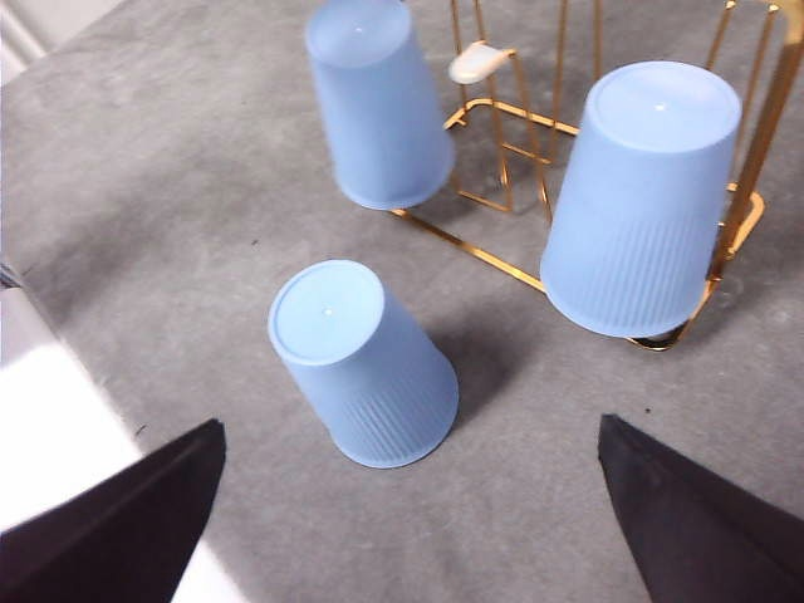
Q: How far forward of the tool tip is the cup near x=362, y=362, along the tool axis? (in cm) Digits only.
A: 11.5
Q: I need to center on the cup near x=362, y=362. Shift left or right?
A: left
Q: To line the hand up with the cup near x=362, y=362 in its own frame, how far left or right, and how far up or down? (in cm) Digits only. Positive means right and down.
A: (-2.2, 4.2)
